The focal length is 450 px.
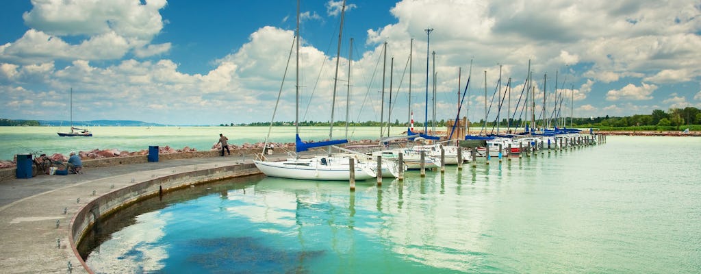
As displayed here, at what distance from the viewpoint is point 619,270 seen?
1042 cm

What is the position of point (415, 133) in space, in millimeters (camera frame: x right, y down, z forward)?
(5600, -322, 38219)

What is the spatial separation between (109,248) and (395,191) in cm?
1326

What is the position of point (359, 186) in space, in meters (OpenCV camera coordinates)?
(0.44, 2.56, 23.02)

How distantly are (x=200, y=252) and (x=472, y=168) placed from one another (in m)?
25.7

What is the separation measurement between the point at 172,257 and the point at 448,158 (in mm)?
25512

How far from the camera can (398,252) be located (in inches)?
464

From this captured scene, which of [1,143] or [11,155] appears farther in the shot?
[1,143]

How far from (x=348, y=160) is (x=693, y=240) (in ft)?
50.9

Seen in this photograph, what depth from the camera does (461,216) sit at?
16156 mm

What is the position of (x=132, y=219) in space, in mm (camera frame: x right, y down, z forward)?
(-7242, 2740, 14820)

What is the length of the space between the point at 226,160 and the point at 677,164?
120 feet

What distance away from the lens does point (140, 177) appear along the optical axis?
1853cm

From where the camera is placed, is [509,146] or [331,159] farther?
[509,146]

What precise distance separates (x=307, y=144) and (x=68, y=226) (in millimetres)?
15879

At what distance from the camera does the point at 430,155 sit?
106 feet

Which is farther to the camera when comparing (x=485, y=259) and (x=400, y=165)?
(x=400, y=165)

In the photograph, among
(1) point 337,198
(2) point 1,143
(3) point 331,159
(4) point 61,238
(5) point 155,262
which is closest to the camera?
(4) point 61,238

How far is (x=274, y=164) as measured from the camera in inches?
958

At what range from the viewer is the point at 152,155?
81.7 ft

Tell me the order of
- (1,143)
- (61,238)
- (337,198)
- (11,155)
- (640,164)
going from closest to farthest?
(61,238)
(337,198)
(640,164)
(11,155)
(1,143)

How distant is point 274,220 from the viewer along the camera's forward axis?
50.7 feet

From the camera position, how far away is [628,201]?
778 inches
